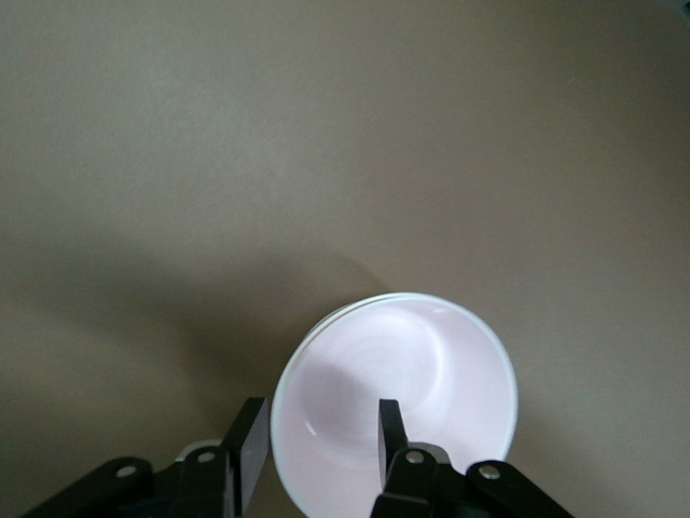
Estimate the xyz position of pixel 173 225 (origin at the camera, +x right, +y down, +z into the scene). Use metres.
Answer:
(-0.089, -0.020, 0.211)

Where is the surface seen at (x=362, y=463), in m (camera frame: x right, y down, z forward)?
(0.008, 0.112, 0.234)

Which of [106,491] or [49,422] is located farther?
[49,422]

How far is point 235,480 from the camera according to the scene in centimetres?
12.3

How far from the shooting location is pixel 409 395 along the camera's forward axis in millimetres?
240

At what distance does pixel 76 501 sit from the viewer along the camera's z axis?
0.10 m

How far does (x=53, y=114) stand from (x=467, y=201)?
0.711 feet

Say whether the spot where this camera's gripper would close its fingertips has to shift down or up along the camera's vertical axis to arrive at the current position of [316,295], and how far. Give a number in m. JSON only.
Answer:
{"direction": "up", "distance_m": 0.045}

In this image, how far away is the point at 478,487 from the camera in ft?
0.34

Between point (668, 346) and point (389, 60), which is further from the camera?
point (668, 346)

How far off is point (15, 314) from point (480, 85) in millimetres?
271

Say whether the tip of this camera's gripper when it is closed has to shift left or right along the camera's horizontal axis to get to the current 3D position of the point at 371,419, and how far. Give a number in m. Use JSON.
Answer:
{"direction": "right", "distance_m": 0.023}

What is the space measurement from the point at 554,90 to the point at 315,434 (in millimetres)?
244

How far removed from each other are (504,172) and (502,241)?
0.135 ft

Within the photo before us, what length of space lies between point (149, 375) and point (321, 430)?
0.315ft

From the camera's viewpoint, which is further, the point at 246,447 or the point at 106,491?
the point at 246,447

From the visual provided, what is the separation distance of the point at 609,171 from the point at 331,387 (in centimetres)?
22.0

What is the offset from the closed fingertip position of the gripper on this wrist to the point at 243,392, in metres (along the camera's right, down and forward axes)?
(-0.047, 0.008, 0.064)

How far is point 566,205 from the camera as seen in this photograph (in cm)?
26.0

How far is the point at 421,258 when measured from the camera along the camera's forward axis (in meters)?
0.24

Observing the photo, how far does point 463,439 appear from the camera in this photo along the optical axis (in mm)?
228

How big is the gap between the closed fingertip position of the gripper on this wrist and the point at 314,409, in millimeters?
66

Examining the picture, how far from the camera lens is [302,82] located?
0.712 ft

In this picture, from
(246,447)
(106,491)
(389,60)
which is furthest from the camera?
(389,60)

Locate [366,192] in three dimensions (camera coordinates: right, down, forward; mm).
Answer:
(10, -39, 232)

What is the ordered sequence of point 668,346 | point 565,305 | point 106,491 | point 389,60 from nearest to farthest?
point 106,491 < point 389,60 < point 565,305 < point 668,346

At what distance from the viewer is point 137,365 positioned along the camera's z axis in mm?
215
